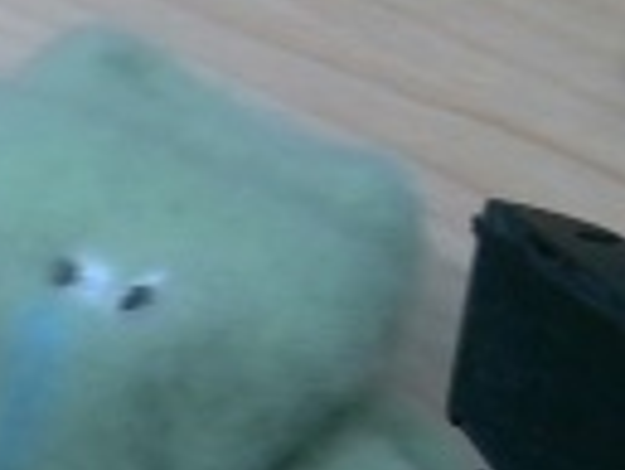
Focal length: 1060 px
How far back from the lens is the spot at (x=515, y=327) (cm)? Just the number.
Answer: 9.6
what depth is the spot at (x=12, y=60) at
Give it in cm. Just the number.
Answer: 20.1
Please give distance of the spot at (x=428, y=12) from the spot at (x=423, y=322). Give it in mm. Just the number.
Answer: 65
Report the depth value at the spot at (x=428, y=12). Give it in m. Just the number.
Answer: 0.214
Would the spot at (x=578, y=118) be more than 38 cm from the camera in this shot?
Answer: no
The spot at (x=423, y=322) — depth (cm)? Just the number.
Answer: 18.3
